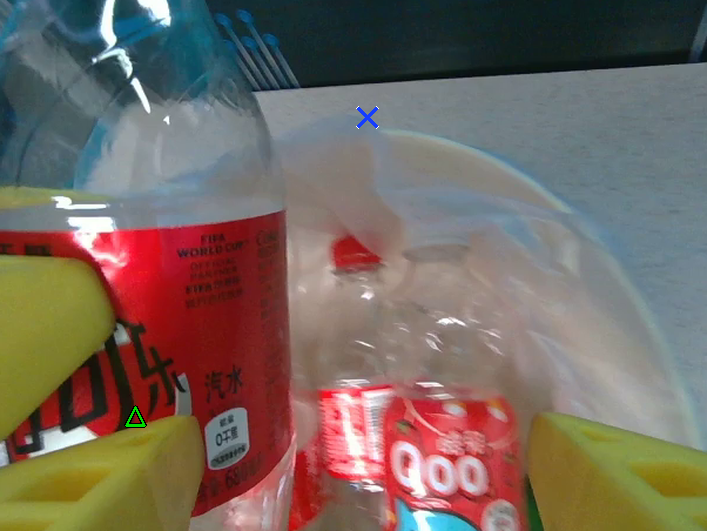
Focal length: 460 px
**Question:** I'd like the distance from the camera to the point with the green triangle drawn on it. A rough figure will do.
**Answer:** I'd say 87 mm.

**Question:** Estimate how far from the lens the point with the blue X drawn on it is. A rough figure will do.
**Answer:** Roughly 620 mm from the viewpoint.

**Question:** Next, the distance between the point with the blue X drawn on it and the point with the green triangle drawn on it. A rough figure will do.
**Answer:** That's roughly 584 mm.

